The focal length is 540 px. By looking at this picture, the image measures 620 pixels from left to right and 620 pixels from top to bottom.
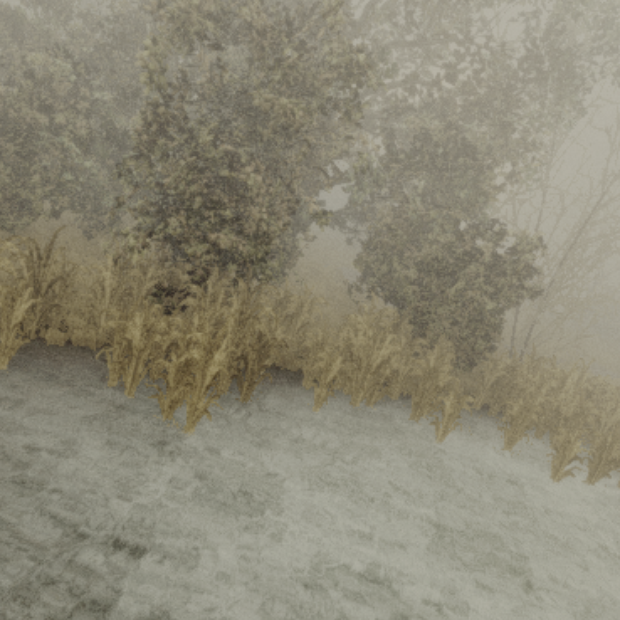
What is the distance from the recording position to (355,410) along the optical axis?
10865 millimetres

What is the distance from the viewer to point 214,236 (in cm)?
1007

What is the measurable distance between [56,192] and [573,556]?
14186 millimetres

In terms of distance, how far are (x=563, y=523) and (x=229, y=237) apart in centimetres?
777

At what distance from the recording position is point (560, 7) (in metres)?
13.4

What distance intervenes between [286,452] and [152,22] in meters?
12.8

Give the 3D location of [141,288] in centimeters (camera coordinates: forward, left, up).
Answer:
(1061, 330, 42)

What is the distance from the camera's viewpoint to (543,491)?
32.8 feet

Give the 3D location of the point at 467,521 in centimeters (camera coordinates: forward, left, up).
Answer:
(814, -241, -323)

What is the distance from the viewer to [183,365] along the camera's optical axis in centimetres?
795

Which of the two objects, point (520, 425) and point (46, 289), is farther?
point (520, 425)

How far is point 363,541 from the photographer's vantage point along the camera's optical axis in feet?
22.6

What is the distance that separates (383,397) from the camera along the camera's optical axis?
39.7ft

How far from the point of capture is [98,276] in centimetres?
1045

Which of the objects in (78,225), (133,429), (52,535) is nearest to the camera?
(52,535)

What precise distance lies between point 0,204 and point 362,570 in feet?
39.2

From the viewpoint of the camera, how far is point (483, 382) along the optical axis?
1305 cm

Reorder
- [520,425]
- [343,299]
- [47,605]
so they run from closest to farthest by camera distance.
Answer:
[47,605] → [520,425] → [343,299]

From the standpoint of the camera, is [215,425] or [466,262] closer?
[215,425]

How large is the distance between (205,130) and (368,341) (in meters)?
5.03

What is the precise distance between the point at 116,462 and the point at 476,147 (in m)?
12.1

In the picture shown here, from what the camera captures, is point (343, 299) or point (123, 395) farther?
point (343, 299)

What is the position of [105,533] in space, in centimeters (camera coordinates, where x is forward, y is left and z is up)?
(563, 214, -235)
